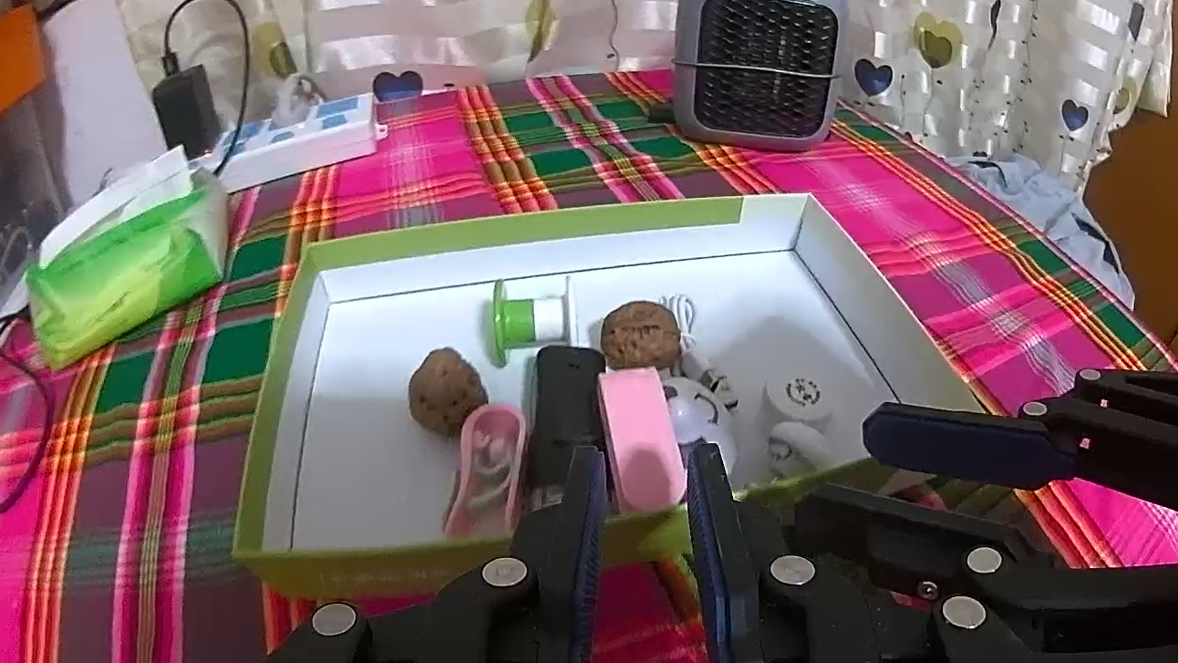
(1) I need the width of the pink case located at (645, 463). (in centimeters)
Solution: Roughly 1.8 cm
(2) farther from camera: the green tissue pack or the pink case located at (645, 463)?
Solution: The green tissue pack
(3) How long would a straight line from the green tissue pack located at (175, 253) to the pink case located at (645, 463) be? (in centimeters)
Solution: Roughly 26.0 cm
